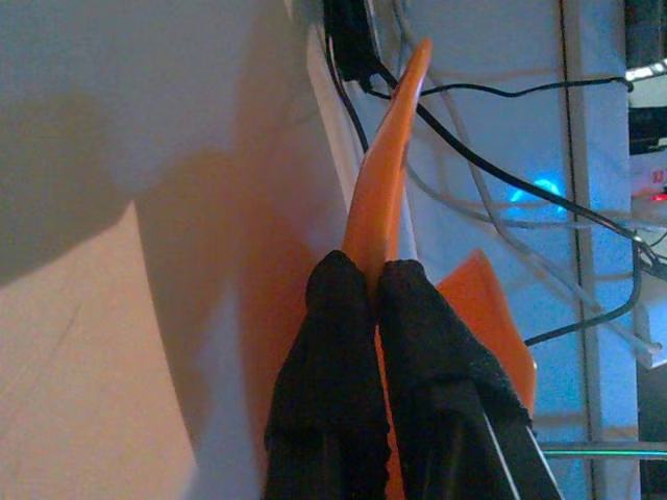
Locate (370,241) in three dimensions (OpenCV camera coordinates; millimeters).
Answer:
(8, -2, 97)

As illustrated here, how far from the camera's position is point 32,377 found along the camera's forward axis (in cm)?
6.8

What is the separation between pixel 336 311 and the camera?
7.4 cm

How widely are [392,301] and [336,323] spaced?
0.042ft

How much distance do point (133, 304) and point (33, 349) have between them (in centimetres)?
2.1

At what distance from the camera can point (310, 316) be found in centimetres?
7.6

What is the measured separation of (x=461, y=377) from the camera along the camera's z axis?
6.3cm

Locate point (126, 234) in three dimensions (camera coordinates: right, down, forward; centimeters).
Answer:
(-4.5, -0.3, 8.9)

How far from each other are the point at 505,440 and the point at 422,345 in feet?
0.057

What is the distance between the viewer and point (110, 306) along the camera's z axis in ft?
0.274

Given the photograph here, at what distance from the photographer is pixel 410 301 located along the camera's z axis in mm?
77

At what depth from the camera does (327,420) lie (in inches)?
2.33

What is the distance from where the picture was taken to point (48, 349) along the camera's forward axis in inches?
2.80

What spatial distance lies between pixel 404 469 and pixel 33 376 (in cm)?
6.1

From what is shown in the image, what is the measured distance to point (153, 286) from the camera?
9.4cm

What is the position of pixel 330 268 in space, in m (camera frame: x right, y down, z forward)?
(-0.001, 0.004, 0.088)
